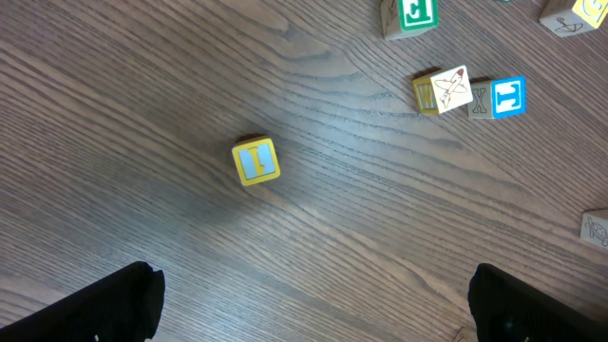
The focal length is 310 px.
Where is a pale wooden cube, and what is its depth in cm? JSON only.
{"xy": [594, 226], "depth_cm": 30.3}
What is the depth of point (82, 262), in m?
0.250
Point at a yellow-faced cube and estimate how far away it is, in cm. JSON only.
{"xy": [254, 155], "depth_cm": 22.4}
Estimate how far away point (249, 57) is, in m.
0.240
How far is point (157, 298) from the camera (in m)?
0.096
